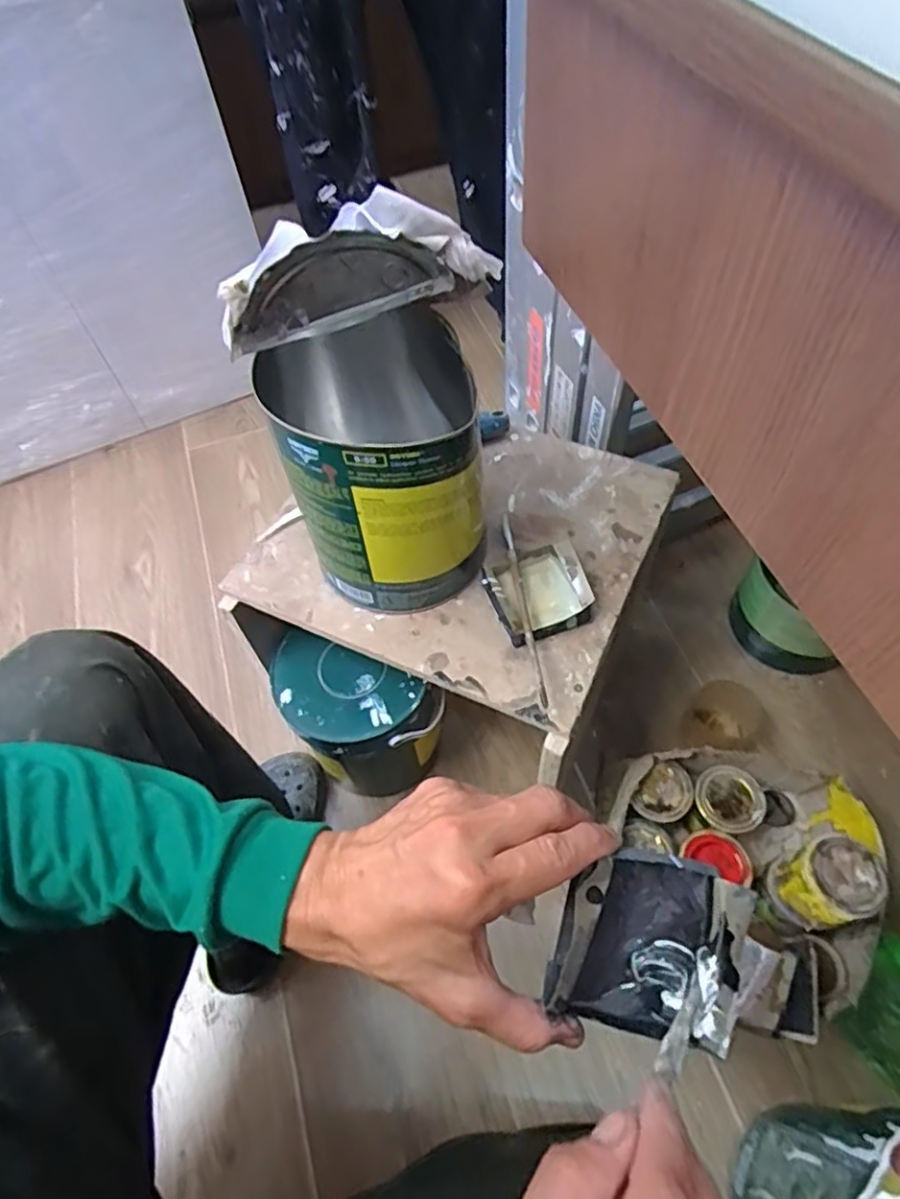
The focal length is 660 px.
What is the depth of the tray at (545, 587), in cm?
57.5
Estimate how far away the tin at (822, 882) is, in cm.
61.8
